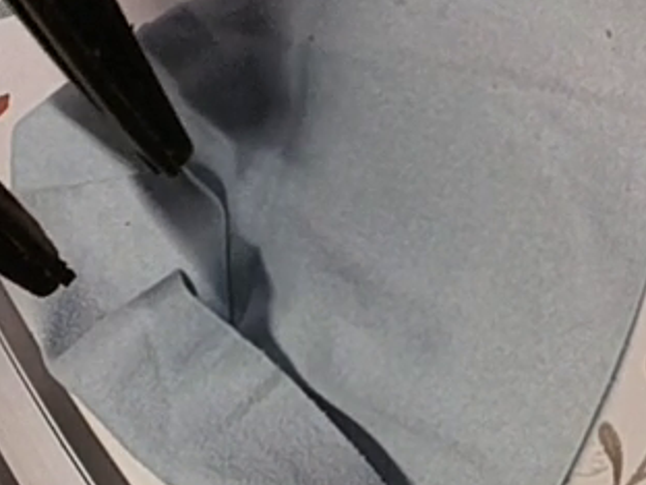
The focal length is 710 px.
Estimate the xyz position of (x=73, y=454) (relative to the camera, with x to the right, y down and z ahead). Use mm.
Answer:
(-53, 43, 137)

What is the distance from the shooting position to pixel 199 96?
0.126 meters

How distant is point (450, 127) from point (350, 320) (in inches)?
1.28

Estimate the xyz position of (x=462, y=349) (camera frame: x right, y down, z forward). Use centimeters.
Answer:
(2.0, 1.5, 9.8)

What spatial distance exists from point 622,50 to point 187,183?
0.247 ft

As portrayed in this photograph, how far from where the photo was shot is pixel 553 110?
96mm

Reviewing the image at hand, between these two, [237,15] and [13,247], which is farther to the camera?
[237,15]

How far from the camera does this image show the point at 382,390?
0.337ft

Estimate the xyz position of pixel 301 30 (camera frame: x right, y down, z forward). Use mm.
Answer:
(-4, -37, 119)

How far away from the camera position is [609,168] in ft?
0.298

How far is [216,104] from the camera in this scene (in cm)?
12.4

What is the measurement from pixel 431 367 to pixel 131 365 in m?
0.050

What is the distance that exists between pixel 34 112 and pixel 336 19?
0.077m

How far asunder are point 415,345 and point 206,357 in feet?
0.110

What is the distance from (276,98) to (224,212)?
2.1 cm

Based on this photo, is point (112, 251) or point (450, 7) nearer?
point (450, 7)

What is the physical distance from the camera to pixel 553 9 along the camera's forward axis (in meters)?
0.097

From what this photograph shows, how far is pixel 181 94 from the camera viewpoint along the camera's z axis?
0.419 feet

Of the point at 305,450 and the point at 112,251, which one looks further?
the point at 112,251

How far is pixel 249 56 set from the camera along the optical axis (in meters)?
0.123

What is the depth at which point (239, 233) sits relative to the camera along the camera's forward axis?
0.387ft
